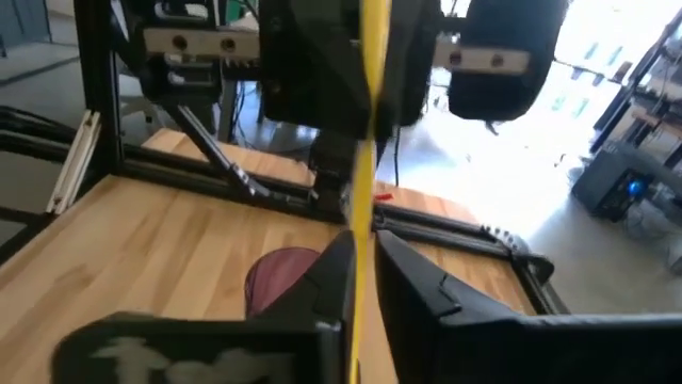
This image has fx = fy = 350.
1. How far back from the lens is pixel (405, 270)?
77 millimeters.
2. How much more depth does pixel (100, 100) have than pixel (208, 315)?
88 millimeters.
3. camera to pixel (577, 290) distance pls
2015 millimeters.
4. What is the Euclidean distance between pixel (405, 270) and pixel (254, 196)?
526 millimeters.
